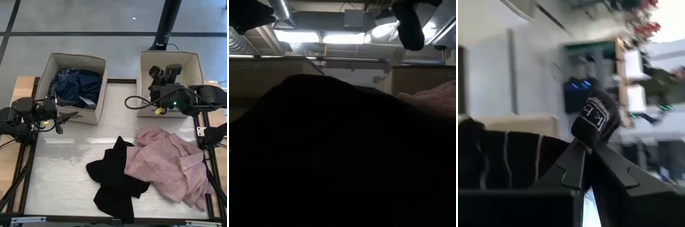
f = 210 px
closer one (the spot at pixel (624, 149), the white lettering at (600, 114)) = The white lettering at (600, 114)
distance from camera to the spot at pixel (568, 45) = 3.27m
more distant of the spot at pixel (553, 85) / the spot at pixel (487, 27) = The spot at pixel (553, 85)
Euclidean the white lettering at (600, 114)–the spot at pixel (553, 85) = 2.75m
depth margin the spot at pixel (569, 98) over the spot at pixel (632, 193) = 3.06m
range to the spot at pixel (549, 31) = 2.81m
